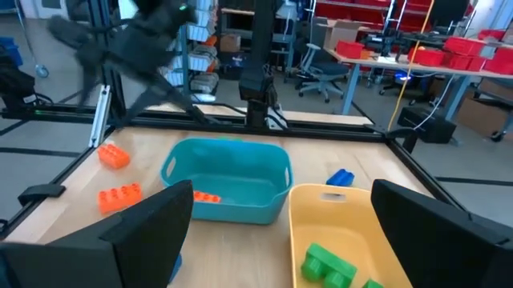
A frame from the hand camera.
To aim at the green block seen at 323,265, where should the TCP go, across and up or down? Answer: 71 mm right, 200 mm down
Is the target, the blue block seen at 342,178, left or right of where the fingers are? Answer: Right
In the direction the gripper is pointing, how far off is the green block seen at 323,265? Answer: About 153 mm
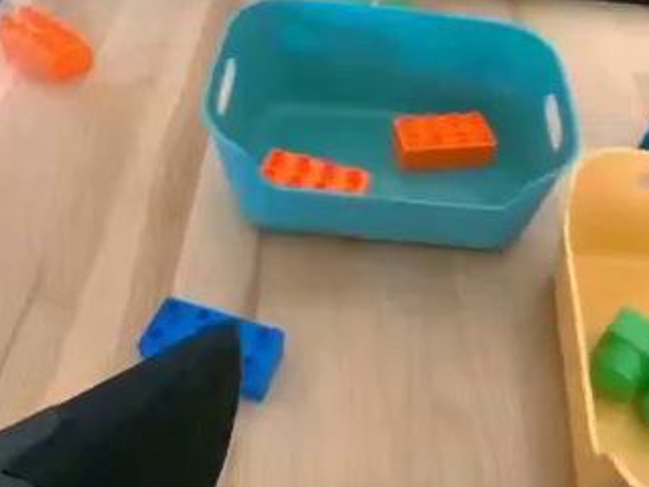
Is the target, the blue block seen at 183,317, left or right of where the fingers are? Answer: Left
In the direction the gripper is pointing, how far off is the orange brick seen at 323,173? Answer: About 279 mm
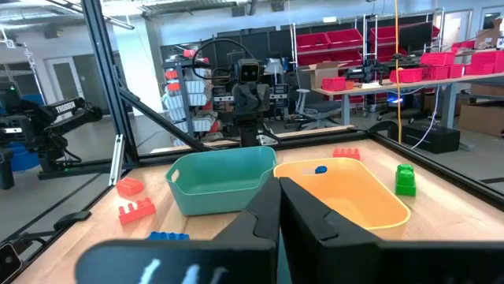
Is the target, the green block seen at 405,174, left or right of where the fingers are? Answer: Right
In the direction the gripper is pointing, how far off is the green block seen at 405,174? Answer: About 295 mm
